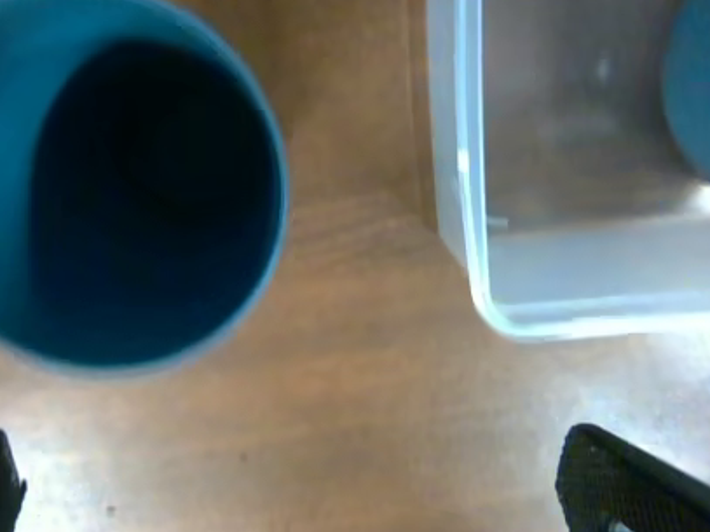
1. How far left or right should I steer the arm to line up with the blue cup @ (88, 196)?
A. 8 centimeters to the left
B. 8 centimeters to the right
A
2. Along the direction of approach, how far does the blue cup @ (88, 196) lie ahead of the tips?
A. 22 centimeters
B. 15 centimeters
B
